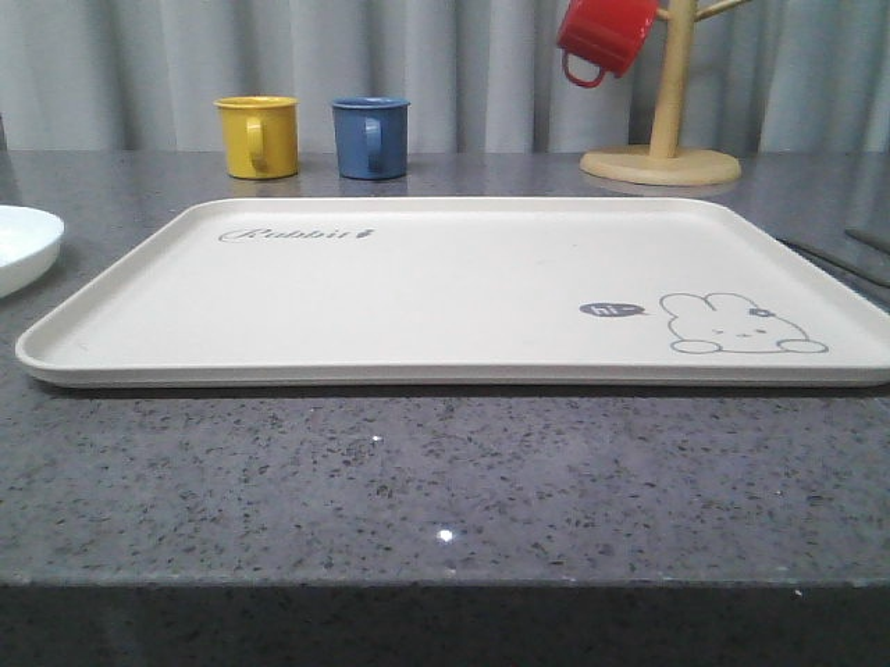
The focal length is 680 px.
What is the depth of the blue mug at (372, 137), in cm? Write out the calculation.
Opposite edges: (337, 137), (406, 137)
Real size ≈ 6.4 cm
Apparent size = 406 − 337 = 69 px
Distance = focal length × real size / apparent size = 680 × 6.4 / 69 = 63.1 cm
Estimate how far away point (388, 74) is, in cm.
80.8
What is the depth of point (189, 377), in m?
0.264
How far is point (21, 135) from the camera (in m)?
0.773
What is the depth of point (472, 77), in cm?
80.1
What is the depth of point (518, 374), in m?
0.264
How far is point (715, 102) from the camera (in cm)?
77.5
